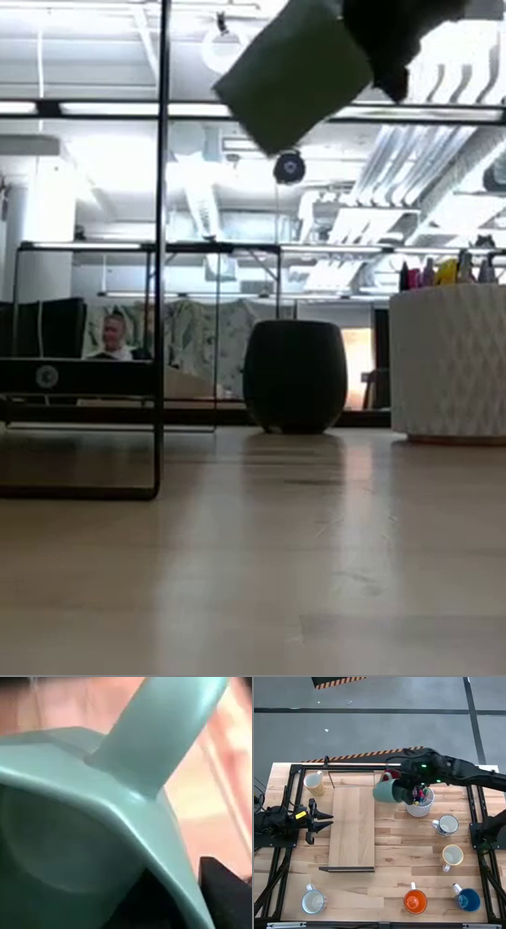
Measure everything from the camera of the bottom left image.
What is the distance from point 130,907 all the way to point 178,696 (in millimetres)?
48

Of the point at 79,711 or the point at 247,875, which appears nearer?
the point at 247,875

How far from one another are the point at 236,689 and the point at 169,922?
543 millimetres

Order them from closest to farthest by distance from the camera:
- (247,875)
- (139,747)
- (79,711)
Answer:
(139,747)
(247,875)
(79,711)

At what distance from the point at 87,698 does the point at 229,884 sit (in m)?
0.50

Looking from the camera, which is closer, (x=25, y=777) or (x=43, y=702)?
(x=25, y=777)

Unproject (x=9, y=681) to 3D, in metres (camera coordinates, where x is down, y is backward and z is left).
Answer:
(-0.174, -0.575, 0.166)

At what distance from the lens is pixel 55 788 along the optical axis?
7.1 centimetres

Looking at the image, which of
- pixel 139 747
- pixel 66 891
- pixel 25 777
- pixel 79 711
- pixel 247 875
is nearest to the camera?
pixel 25 777

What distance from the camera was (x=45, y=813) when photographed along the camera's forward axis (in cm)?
13.5

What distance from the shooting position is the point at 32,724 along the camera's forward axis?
52.8cm

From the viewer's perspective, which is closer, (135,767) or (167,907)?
(167,907)

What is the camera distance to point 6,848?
0.14m

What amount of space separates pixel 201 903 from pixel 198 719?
0.04 metres

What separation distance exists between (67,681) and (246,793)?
0.30 meters

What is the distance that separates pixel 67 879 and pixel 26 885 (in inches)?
0.57

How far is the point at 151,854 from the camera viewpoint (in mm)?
70

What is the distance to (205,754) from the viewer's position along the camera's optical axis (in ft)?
1.43

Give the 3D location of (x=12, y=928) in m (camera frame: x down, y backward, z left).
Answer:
(0.041, -0.130, 0.037)

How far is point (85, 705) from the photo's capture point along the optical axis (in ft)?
1.79

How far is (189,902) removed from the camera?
0.07 m

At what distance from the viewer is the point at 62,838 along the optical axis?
13.6 centimetres

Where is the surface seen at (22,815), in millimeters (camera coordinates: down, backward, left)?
(4, -137, 35)
